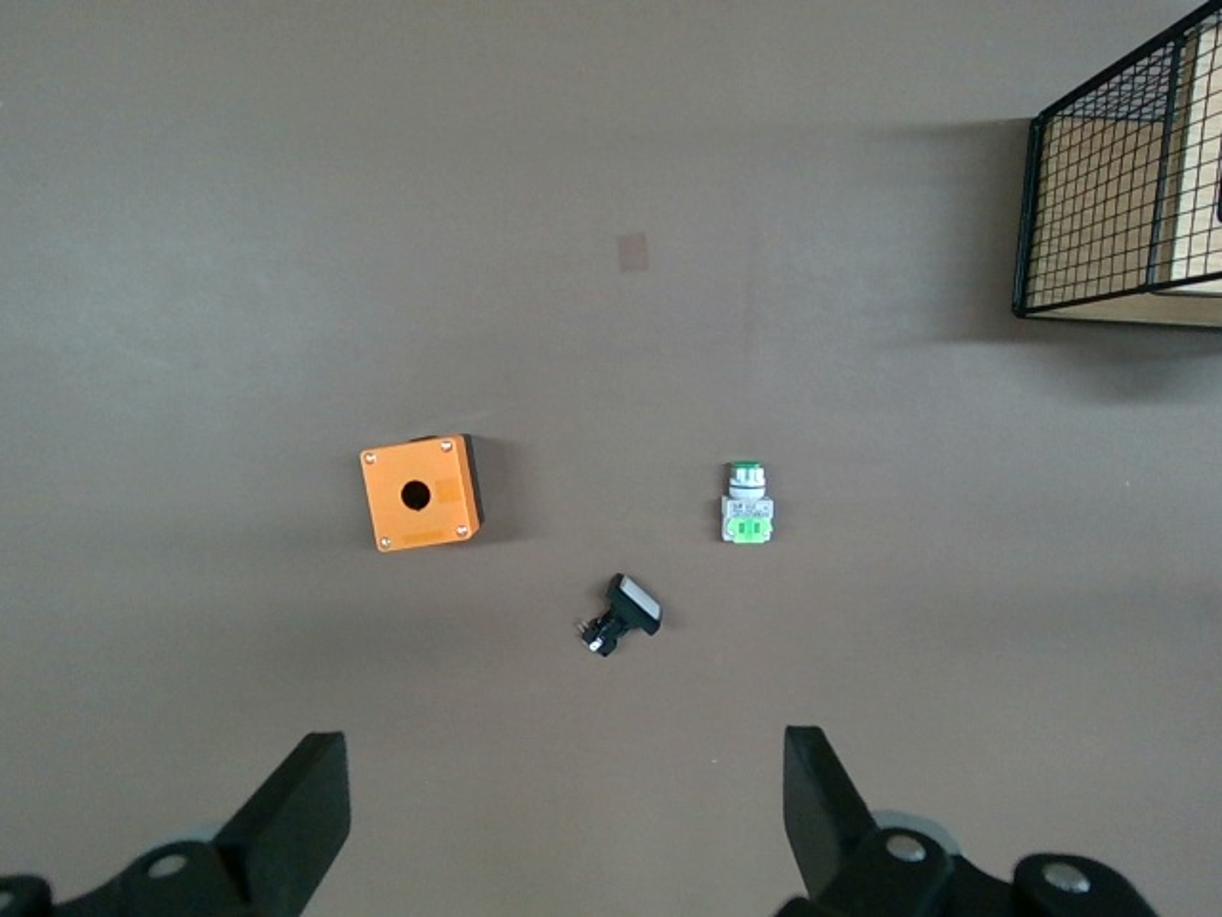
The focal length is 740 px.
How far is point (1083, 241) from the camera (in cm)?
52.6
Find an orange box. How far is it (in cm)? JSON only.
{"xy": [422, 488], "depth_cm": 55.2}
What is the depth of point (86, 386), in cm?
59.4
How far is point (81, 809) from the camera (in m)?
0.633
